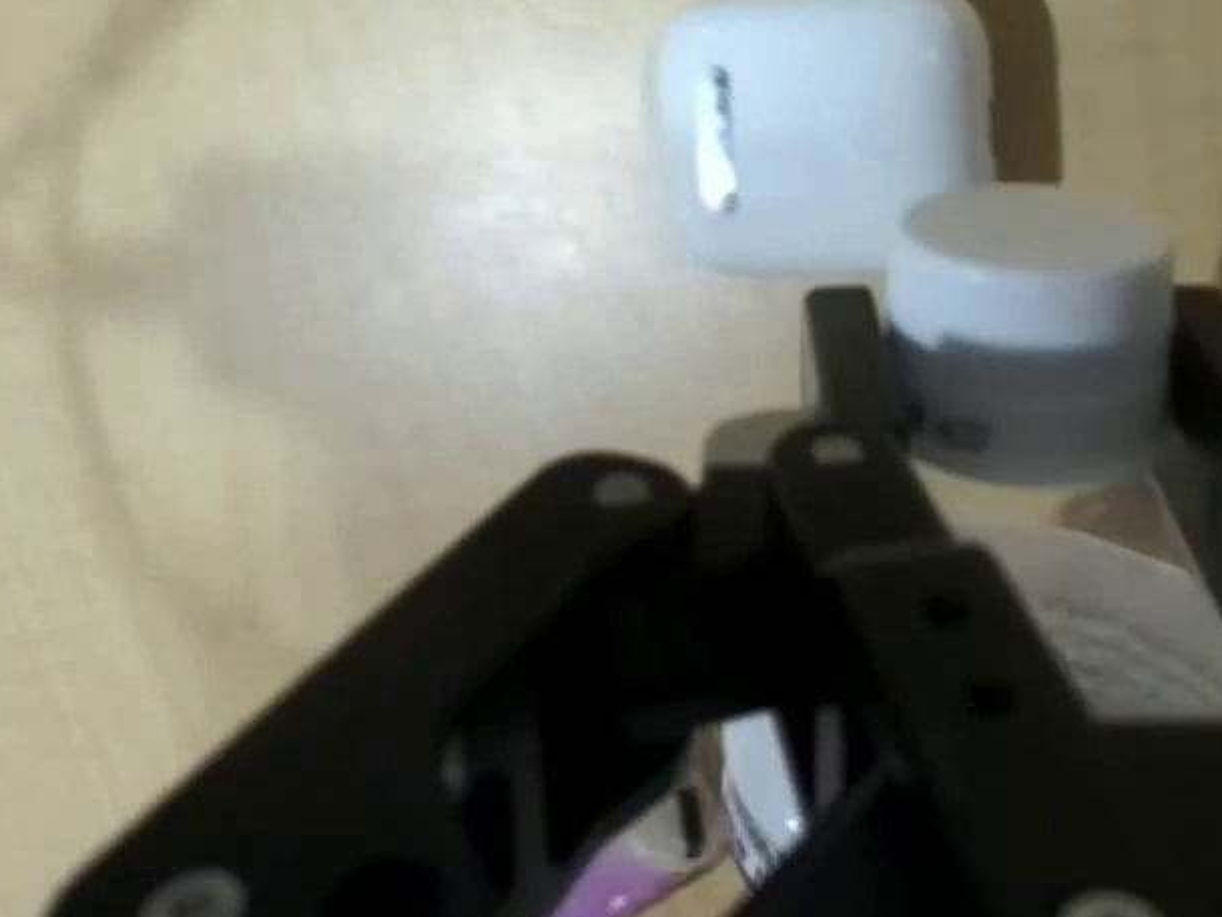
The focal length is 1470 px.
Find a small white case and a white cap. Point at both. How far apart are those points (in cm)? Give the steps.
Small white case: at (821, 131), depth ~ 21.8 cm
White cap: at (1030, 293), depth ~ 15.4 cm
Difference across the image ~ 2.9 cm
Depth difference = 21.8 - 15.4 = 6.4 cm
Distance = sqrt(difference across the image**2 + depth difference**2) = sqrt(2.9**2 + 6.4**2) = 7.0 cm
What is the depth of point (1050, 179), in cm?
22.7
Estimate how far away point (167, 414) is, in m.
0.30
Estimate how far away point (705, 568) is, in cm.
11.9
